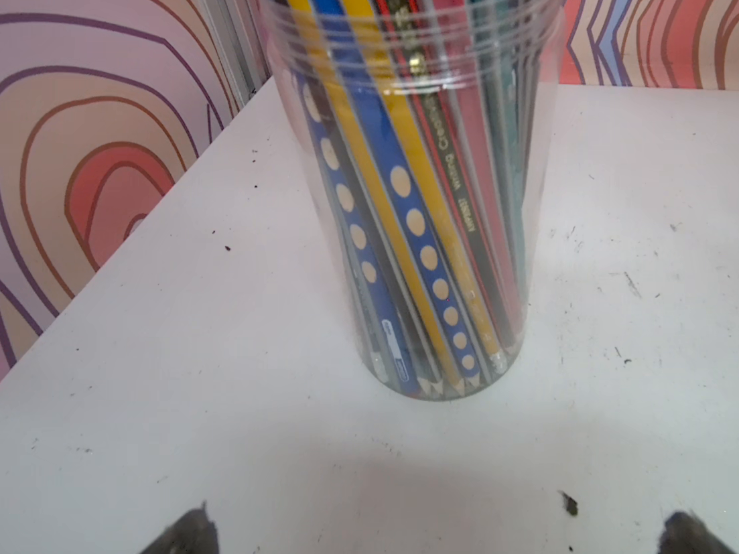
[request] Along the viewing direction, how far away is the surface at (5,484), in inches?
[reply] 8.4
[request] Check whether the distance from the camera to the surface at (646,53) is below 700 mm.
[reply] Yes.
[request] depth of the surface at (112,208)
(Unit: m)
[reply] 0.367
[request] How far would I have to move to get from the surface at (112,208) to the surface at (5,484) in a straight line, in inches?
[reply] 8.1
